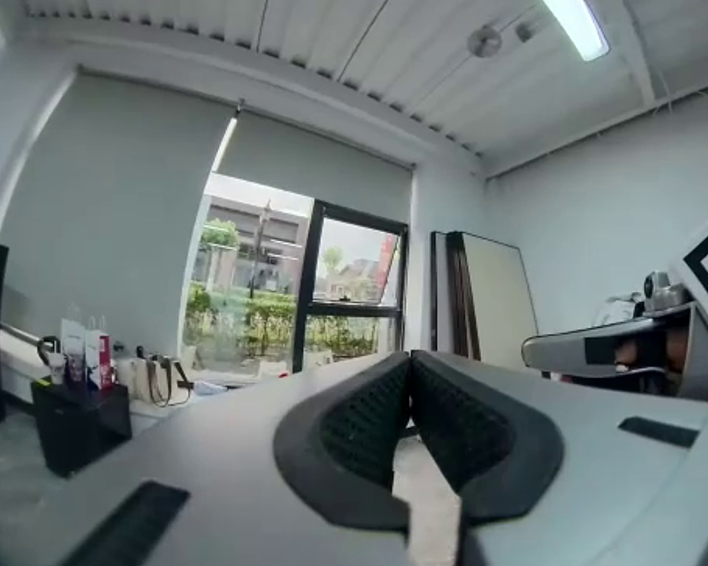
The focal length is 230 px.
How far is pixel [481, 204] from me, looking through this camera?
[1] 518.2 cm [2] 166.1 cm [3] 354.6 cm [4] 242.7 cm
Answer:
4
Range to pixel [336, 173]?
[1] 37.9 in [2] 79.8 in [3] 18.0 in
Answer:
2
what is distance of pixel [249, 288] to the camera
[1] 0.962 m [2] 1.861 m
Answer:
2
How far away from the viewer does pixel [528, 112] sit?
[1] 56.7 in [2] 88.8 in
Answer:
1
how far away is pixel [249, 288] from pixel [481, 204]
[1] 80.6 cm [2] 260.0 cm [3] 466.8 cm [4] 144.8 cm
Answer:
2
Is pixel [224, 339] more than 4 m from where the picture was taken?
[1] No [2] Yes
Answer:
1
